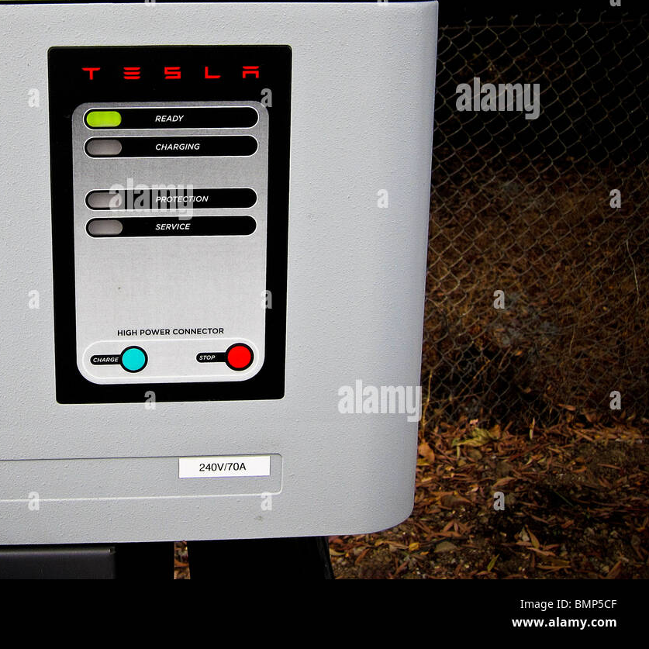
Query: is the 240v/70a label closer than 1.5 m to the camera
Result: yes
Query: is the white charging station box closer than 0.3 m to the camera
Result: no
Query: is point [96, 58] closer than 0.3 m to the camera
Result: no
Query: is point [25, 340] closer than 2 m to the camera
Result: yes
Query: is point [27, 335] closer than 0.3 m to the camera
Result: no
